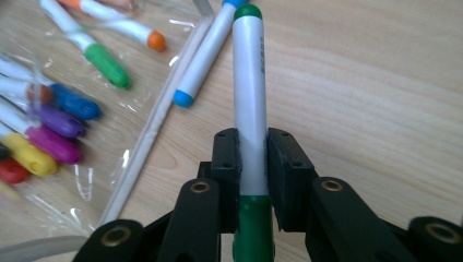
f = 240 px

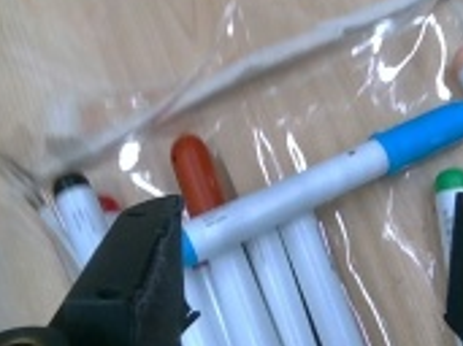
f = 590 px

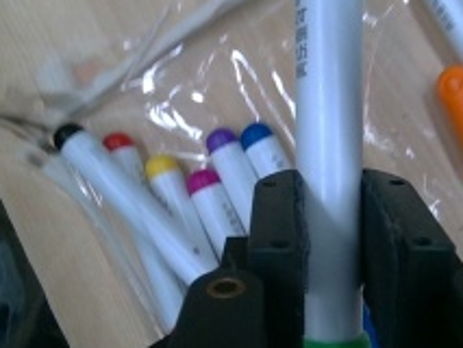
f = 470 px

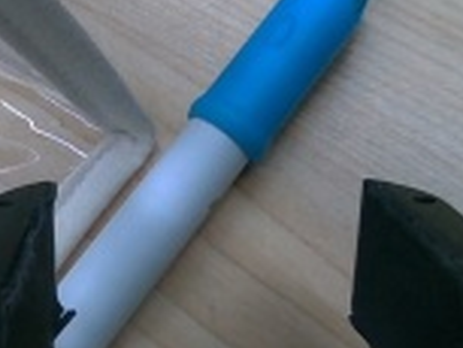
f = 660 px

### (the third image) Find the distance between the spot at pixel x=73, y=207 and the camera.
9.2 inches.

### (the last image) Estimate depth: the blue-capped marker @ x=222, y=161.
5.0 inches.

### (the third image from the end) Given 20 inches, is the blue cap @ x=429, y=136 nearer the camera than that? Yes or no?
Yes.

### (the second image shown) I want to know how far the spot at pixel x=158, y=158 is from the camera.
9.9 inches.

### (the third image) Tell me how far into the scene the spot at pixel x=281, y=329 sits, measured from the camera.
3.1 inches.

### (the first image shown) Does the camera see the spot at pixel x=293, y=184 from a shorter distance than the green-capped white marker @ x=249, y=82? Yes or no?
Yes.

